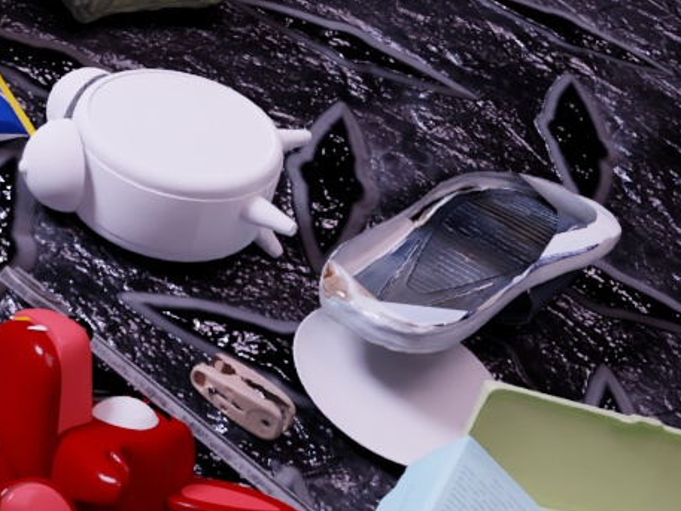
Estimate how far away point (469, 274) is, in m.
0.815
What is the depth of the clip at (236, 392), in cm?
72.5
